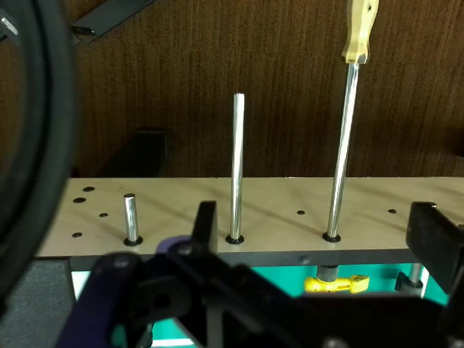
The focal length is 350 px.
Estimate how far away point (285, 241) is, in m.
0.53
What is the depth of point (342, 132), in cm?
47.7
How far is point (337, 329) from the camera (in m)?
0.07
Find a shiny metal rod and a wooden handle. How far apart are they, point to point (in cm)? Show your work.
Shiny metal rod: at (331, 236), depth: about 53.2 cm
Wooden handle: at (359, 21), depth: about 43.2 cm
Offset across the image: about 27.9 cm
Depth offset = 53.2 - 43.2 = 10.0 cm
Straight-line distance = sqrt(offset across the image^2 + depth offset^2) = sqrt(27.9^2 + 10.0^2) = 29.6 cm
